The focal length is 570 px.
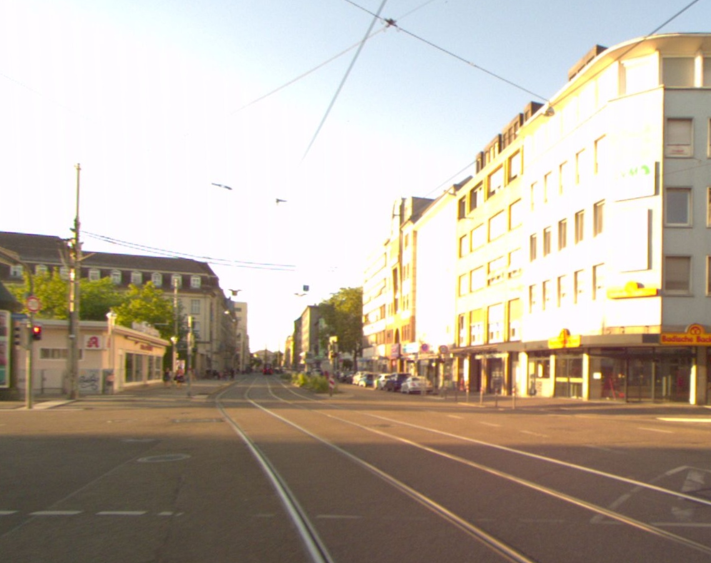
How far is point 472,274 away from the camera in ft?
145

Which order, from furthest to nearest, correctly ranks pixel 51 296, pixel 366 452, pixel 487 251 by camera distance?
pixel 51 296 > pixel 487 251 > pixel 366 452

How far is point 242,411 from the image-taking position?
22154 millimetres

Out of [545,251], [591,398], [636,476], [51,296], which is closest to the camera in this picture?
[636,476]

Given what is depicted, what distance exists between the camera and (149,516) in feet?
22.4

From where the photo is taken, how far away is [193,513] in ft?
22.7

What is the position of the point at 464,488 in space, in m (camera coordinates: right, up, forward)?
(1.53, -2.85, 7.51)

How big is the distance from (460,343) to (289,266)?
19518 millimetres

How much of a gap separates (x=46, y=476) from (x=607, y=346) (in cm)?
1965

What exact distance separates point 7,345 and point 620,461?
28101 millimetres

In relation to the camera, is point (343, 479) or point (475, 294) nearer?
point (343, 479)

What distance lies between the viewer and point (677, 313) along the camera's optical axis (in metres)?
22.4

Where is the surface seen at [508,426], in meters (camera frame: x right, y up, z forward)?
(4.54, -4.22, 15.90)

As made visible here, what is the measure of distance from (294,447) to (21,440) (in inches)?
257

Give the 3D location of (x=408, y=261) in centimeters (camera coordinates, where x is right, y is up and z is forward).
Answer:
(644, 223, 6412)

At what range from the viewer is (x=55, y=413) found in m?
23.9

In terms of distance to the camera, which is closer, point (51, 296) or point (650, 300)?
point (650, 300)

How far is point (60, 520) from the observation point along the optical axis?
6.98m

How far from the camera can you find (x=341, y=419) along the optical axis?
62.2 feet

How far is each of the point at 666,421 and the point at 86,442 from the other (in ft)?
56.2

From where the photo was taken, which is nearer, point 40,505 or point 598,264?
point 40,505

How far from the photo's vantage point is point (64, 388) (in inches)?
1409

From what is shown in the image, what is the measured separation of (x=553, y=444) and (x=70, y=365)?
2460cm
